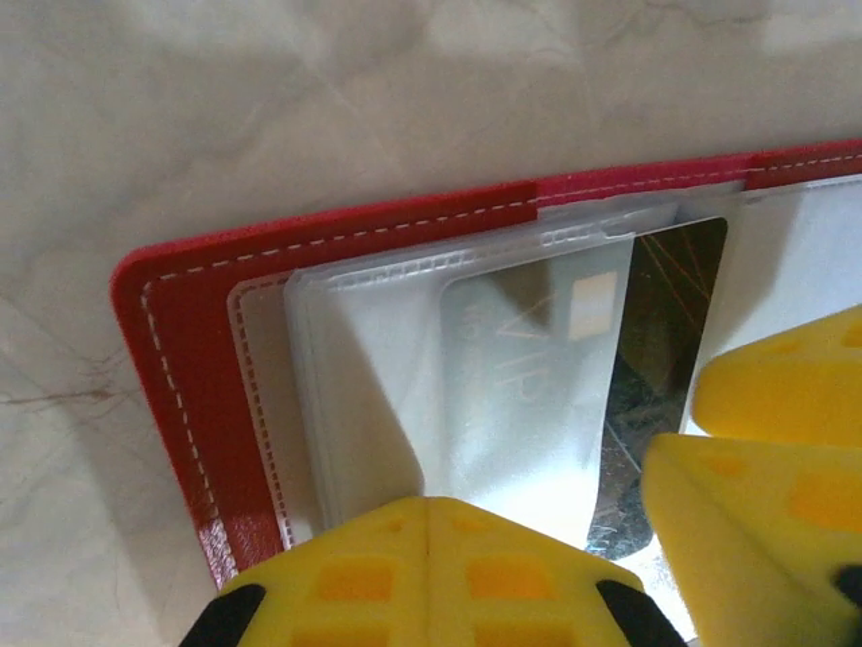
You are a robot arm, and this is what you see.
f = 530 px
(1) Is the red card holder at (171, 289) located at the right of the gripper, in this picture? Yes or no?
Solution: no
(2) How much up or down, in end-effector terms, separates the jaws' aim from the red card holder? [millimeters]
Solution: up: 47
